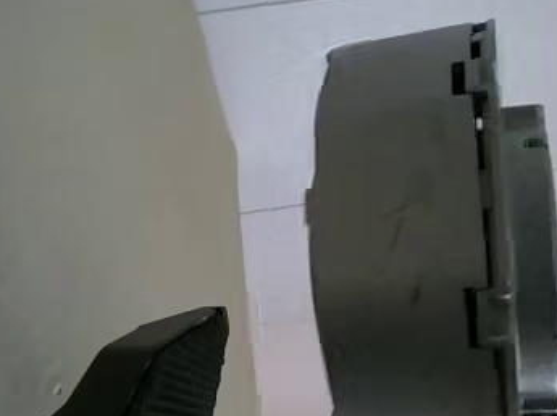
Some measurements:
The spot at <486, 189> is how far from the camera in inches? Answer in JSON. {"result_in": 3.5}
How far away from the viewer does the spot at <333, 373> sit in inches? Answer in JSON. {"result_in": 3.7}
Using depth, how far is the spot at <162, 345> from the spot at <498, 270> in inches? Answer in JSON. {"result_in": 1.8}
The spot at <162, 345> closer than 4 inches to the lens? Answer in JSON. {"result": true}
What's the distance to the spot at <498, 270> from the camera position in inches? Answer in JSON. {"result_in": 3.3}
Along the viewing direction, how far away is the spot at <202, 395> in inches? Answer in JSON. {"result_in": 3.6}
